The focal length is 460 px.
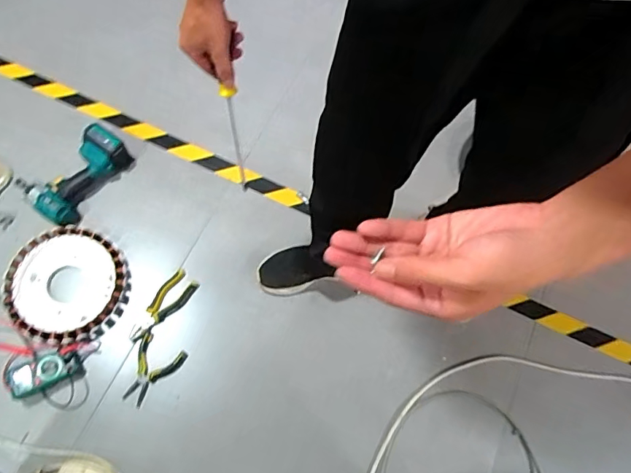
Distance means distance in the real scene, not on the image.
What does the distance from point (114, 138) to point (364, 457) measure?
0.93 metres

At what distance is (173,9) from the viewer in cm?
169.0

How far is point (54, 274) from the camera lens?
38.43 inches

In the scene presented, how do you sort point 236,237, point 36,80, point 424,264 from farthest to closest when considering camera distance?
point 36,80 > point 236,237 > point 424,264

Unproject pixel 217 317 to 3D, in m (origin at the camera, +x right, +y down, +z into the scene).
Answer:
(-0.226, 0.186, 1.013)

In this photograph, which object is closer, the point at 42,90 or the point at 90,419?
the point at 90,419

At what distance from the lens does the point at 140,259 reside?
3.388 feet

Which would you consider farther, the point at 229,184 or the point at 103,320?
the point at 229,184

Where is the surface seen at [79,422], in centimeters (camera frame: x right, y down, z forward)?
(-48.9, 38.6, 87.8)

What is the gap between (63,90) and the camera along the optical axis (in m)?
1.17

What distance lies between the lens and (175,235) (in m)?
1.08

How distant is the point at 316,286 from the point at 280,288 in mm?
94

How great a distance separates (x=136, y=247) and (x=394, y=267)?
33.96 inches

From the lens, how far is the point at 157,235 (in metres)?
1.06

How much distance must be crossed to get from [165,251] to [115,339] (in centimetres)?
23.3

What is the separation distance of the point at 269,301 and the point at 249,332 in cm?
8.6

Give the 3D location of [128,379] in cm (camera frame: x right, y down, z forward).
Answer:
(-40.5, 31.0, 93.3)

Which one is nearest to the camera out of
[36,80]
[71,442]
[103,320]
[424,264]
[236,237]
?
[424,264]

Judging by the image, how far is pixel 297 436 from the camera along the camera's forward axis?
985 millimetres

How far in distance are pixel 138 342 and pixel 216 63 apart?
0.66m

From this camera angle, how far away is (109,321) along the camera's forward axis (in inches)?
37.82

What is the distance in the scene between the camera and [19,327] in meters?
0.91

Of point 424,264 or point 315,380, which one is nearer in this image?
point 424,264
